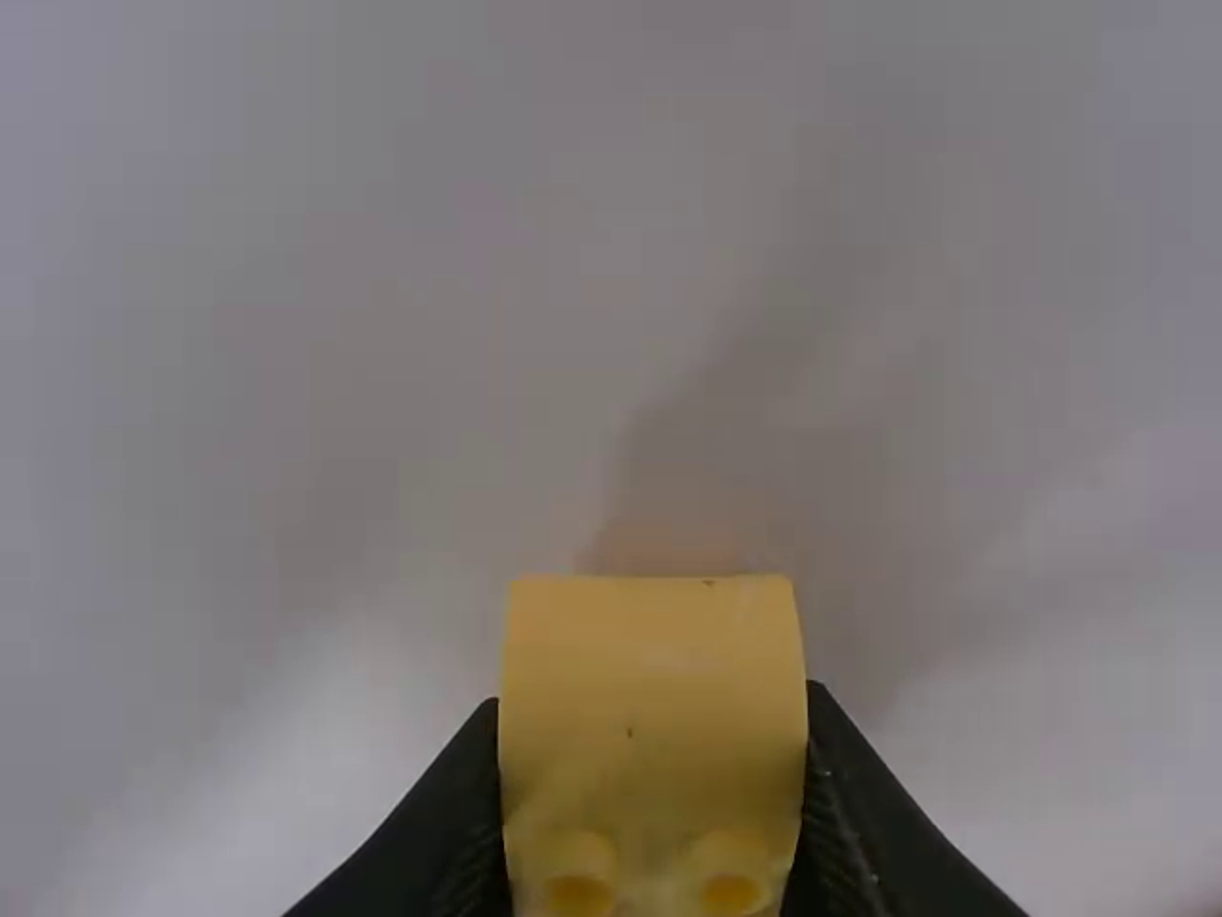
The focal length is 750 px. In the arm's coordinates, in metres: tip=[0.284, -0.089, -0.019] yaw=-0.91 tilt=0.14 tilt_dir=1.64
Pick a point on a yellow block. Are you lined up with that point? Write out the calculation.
Yellow block: at (653, 709)
Spot straight below the gripper: (631, 736)
Offset right in the image ≈ 0.003 m
Offset up in the image ≈ 0.014 m
Image right, in the arm's axes = (cos(yaw), sin(yaw)) = (cos(-0.91), sin(-0.91)) = (0.614, -0.790)
Image up, in the arm's axes = (-sin(yaw), cos(yaw)) = (0.790, 0.614)
Move = offset right × image right + offset up × image up = 0.003 × (0.614, -0.790) + 0.014 × (0.790, 0.614) = (0.013, 0.006) m
Target = tip + move = (0.284, -0.089) + (0.013, 0.006) = (0.297, -0.083) m
Length of the move = √(0.013² + 0.006²) = 0.014 m
Lined up (within 0.02 m)? 0.014 < 0.02, so yes
